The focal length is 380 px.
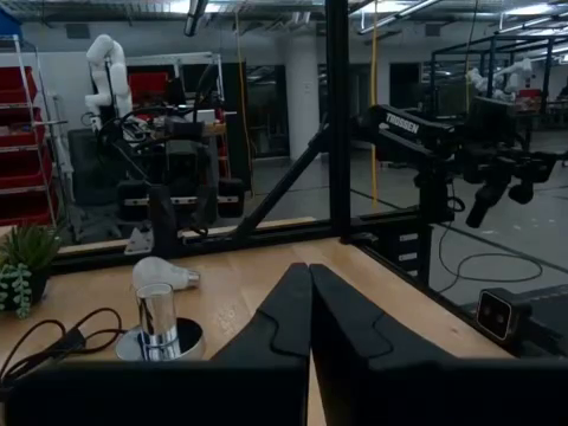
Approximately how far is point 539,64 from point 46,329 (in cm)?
518.7

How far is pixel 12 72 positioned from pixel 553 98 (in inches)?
211.27

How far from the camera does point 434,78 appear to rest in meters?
4.488

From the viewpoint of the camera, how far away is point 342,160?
0.782 meters

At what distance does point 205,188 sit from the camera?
0.580 metres

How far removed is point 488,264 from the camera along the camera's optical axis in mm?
2379

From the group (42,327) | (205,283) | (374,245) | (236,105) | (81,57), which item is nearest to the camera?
(42,327)

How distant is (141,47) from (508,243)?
4346mm

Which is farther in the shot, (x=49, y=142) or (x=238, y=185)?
(x=49, y=142)

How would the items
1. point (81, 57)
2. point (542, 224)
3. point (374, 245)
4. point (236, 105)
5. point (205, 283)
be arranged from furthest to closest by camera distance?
point (236, 105) > point (81, 57) > point (542, 224) > point (374, 245) > point (205, 283)

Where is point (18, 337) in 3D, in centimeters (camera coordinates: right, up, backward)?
(-35.4, -16.7, -49.8)

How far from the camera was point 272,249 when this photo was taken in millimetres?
790

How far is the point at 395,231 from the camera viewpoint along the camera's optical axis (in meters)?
0.822

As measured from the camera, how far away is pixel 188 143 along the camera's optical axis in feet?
1.905

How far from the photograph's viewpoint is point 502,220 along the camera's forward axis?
3.143 metres

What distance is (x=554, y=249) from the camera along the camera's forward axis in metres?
2.536

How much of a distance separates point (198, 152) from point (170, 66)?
4.246 metres

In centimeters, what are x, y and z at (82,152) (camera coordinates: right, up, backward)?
(-171.2, 51.6, -320.5)

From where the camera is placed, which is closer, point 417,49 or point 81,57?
point 81,57

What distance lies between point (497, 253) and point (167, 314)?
2.617m

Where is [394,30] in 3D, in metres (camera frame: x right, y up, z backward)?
(1.306, 2.162, -4.543)

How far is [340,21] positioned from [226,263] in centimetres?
50.5

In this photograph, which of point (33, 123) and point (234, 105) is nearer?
point (33, 123)
